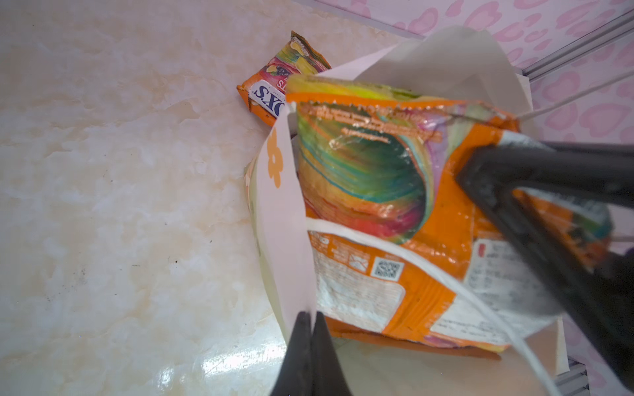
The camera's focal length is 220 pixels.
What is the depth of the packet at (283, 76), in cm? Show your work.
Real size: about 13.8 cm
Opposite edges: (249, 111), (312, 48)
Size in the image = sqrt((312 - 249)^2 + (111 - 48)^2) = 89 px
Distance from the camera = focal length * real size / size in the image = 220 * 13.8 / 89 = 34.1 cm
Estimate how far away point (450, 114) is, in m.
0.080
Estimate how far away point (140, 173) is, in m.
0.283
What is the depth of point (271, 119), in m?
0.319
